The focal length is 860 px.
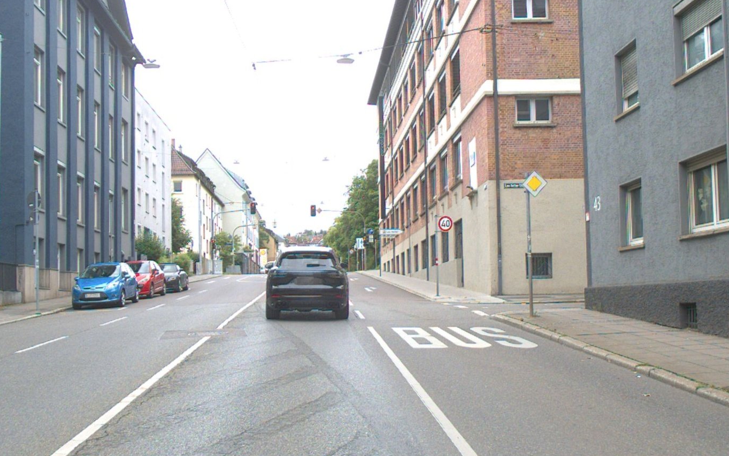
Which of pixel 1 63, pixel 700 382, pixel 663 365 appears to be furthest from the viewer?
pixel 1 63

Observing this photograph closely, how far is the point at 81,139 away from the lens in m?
39.1

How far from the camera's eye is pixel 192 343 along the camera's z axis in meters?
14.8

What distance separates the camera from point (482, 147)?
32969 millimetres

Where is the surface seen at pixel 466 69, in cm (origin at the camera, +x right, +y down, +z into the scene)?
(425, -629, 3641)

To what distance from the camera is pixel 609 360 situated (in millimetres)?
12546

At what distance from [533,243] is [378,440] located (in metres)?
25.5

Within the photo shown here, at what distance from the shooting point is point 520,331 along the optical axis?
17.0 metres

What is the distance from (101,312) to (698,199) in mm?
17350

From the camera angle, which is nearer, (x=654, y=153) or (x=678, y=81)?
(x=678, y=81)

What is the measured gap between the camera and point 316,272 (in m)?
19.4

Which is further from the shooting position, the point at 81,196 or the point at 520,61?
the point at 81,196

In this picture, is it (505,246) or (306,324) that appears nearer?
(306,324)

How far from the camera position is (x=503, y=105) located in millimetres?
32191

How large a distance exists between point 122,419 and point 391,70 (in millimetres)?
62334

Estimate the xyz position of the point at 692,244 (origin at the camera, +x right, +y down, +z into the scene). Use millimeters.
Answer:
(5664, 272, 15169)

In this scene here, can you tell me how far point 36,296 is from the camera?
31.5m

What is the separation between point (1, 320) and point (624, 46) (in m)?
17.5

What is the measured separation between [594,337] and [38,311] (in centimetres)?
1881

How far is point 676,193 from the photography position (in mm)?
15794

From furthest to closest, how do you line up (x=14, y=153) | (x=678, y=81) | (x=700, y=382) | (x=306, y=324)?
(x=14, y=153) → (x=306, y=324) → (x=678, y=81) → (x=700, y=382)

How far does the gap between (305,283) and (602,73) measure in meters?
8.01

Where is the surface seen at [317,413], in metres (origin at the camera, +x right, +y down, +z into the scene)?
(-0.45, 1.71, 8.30)
